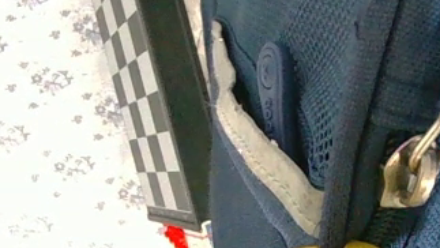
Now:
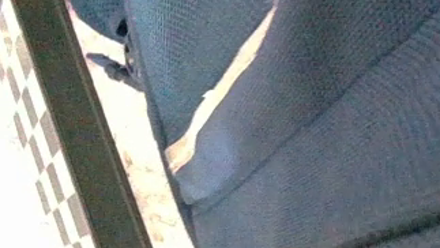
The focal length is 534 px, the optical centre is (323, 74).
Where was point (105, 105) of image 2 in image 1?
[191, 13]
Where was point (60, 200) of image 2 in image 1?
[140, 96]
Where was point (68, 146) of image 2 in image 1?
[156, 47]
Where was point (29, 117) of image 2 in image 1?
[115, 15]
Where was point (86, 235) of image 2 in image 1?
[165, 130]
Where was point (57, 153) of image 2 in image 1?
[144, 53]
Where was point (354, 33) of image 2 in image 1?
out of view
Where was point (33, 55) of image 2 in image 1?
out of view
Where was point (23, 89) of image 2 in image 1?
out of view
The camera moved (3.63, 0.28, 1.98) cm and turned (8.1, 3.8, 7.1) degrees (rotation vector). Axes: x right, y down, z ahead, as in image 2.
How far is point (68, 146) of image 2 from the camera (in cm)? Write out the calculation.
Same point in image 1: (156, 47)
Lens distortion: small
Without the rotation = (156, 47) rotated by (-8.1, -3.8, -7.1) degrees = (118, 147)
Parallax in x = 118 - 68 = 50 px
Pixels from centre = 118 - 323 = -205 px
Depth = (focal length * move right - pixels from centre * move ahead) / parallax = (534 * 3.63 - (-205) * 1.98) / 50 = (1938.42 - (-405.9)) / 50 = 2344.32 / 50 = 46.9 cm
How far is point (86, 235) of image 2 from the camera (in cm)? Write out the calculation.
Same point in image 1: (165, 130)
Lens distortion: small
Without the rotation = (165, 130) rotated by (-8.1, -3.8, -7.1) degrees = (134, 233)
Parallax in x = 134 - 86 = 48 px
Pixels from centre = 134 - 323 = -189 px
Depth = (focal length * move right - pixels from centre * move ahead) / parallax = (534 * 3.63 - (-189) * 1.98) / 48 = (1938.42 - (-374.22)) / 48 = 2312.64 / 48 = 48.2 cm
